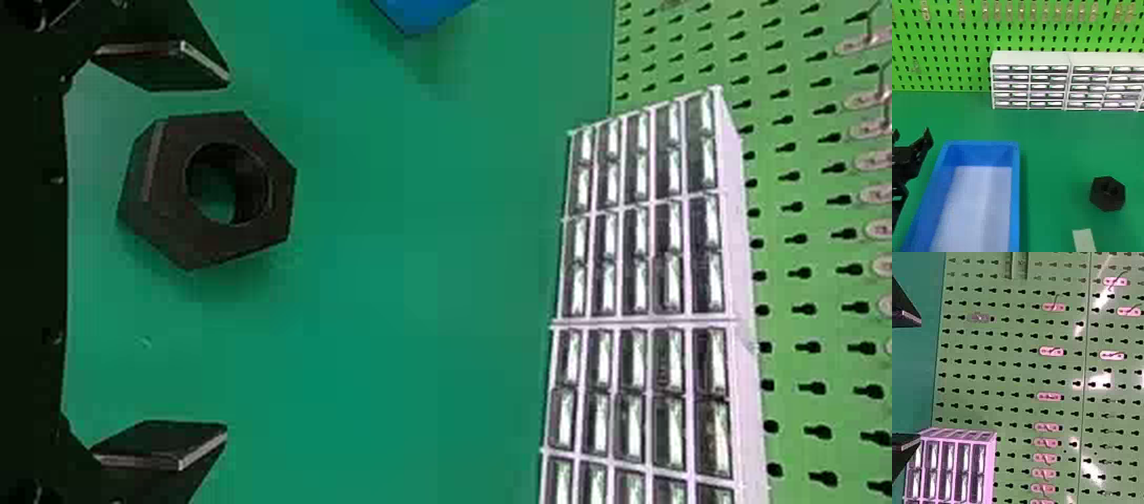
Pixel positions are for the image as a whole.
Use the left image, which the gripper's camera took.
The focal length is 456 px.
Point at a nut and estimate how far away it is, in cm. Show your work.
Location: (158, 211)
Opposite edges: (200, 114), (213, 264)
Size in pixels = sqrt((213 - 200)**2 + (264 - 114)**2) = 151 px
Real size ~ 8.6 cm
Depth = focal length * real size / size in pixels = 456 * 8.6 / 151 = 26.0 cm
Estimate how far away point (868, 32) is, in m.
0.655
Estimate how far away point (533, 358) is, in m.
0.598
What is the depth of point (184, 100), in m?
0.300
